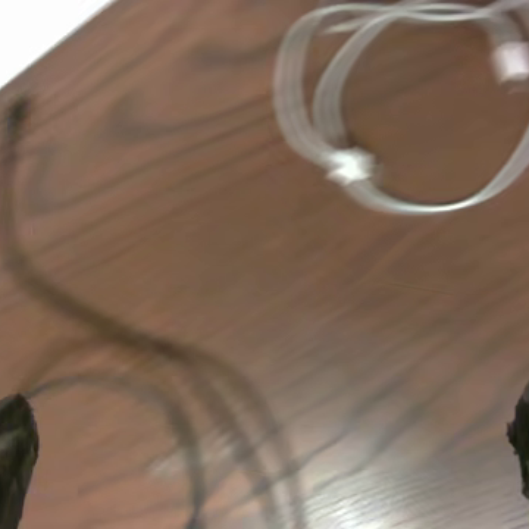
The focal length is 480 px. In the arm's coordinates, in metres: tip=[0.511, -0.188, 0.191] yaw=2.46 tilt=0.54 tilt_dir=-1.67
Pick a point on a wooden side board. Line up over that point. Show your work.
Wooden side board: at (388, 321)
Spot straight below the gripper: (369, 327)
Offset right in the image ≈ 0.011 m
Offset up in the image ≈ 0.005 m
Image right, in the arm's axes = (cos(yaw), sin(yaw)) = (cos(2.46), sin(2.46)) = (-0.777, 0.630)
Image up, in the arm's axes = (-sin(yaw), cos(yaw)) = (-0.630, -0.777)
Move = offset right * image right + offset up * image up = 0.011 * (-0.777, 0.630) + 0.005 * (-0.630, -0.777) = (-0.012, 0.003) m
New position = tip + move = (0.511, -0.188) + (-0.012, 0.003) = (0.499, -0.185) m
Distance to move = sqrt((-0.012)^2 + 0.003^2) = 0.012 m
Lined up before the move (within 0.02 m)? 0.012 < 0.02, so yes
